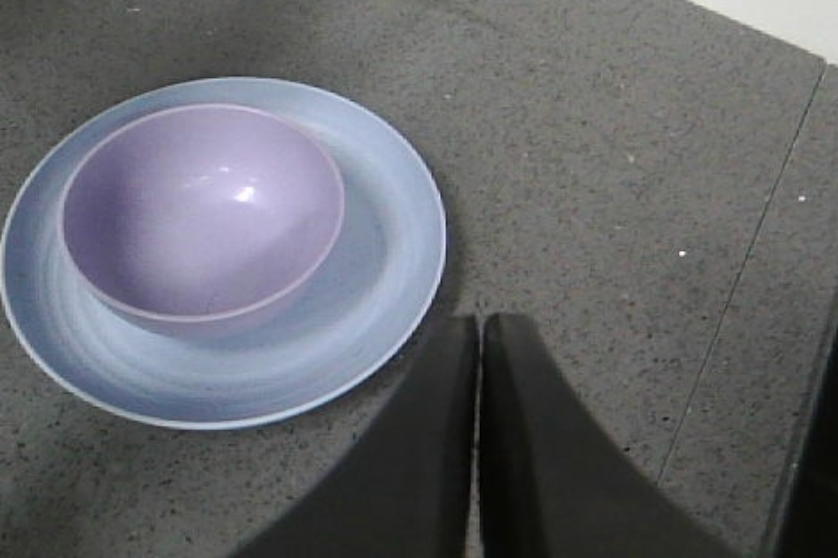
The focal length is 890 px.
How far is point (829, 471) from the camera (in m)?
0.435
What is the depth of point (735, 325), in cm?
49.4
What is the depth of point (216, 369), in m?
0.423
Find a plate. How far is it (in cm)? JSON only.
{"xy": [364, 302], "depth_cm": 46.2}
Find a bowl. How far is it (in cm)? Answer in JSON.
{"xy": [202, 213], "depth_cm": 47.6}
